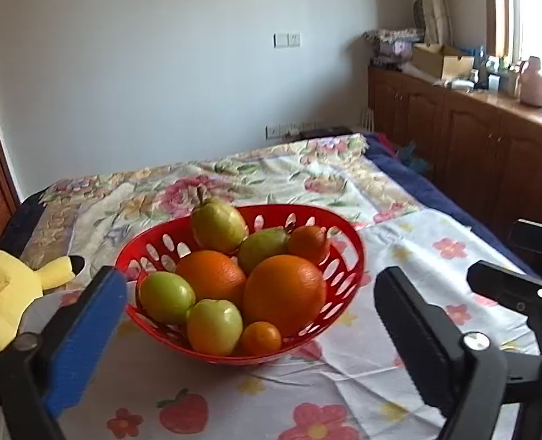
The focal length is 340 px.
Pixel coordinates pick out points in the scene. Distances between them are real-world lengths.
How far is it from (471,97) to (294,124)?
1.18 m

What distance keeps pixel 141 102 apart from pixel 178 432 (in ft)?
6.42

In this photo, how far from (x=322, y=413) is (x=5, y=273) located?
60.1 cm

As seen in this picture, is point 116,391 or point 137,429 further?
point 116,391

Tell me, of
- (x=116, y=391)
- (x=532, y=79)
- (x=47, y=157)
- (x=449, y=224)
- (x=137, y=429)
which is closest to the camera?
(x=137, y=429)

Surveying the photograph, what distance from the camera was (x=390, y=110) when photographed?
6.611ft

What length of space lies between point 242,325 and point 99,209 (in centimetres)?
96.7

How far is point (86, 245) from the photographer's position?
904mm

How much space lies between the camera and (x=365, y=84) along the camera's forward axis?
2.18 metres

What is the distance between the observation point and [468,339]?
7.5 cm

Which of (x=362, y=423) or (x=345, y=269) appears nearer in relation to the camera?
(x=362, y=423)

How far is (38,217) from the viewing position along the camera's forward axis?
995 millimetres

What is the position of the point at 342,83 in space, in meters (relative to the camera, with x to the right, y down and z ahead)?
(0.489, -0.907, 2.132)

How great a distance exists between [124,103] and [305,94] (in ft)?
3.79

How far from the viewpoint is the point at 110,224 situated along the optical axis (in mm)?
1026

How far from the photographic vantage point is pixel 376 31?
1897mm

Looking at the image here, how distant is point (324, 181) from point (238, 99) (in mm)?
1075

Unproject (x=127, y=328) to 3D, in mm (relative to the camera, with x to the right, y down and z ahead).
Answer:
(-167, 133, 369)

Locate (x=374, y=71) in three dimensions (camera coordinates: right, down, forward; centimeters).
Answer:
(70.5, -96.6, 205.3)

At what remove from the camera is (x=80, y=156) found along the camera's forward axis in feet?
6.29

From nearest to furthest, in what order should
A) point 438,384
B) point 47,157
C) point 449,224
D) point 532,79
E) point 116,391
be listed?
1. point 438,384
2. point 116,391
3. point 449,224
4. point 532,79
5. point 47,157

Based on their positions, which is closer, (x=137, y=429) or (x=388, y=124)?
(x=137, y=429)

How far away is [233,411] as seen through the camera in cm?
28.3
